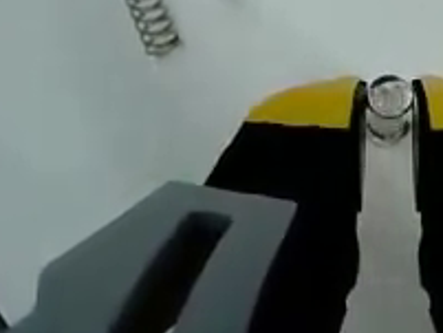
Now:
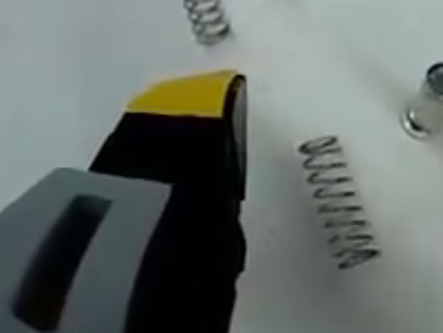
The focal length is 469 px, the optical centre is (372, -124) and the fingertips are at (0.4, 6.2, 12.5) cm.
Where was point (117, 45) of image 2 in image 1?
[75, 58]
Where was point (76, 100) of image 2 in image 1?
[40, 118]
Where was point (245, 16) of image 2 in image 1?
[194, 23]
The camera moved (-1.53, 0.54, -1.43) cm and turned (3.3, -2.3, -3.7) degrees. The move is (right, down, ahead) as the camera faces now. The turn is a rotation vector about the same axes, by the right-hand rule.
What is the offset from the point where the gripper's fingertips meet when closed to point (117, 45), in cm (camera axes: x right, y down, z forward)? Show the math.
Same point in image 1: (75, 58)
Lens distortion: too large to triangulate
Estimated depth: about 17.7 cm
Right of the camera: about -11.3 cm
Down from the camera: about 7.5 cm
From the fingertips = (right, down, depth) - fingertips = (-11.3, 7.5, 17.7) - (0.4, 6.2, 12.5) = (-11.7, 1.3, 5.2) cm
Between the fingers? no
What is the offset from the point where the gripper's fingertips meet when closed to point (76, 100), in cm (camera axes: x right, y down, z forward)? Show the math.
Same point in image 1: (40, 118)
Lens distortion: too large to triangulate
Estimated depth: about 15.6 cm
Right of the camera: about -12.8 cm
Down from the camera: about 9.7 cm
From the fingertips = (right, down, depth) - fingertips = (-12.8, 9.7, 15.6) - (0.4, 6.2, 12.5) = (-13.2, 3.5, 3.1) cm
Between the fingers? no
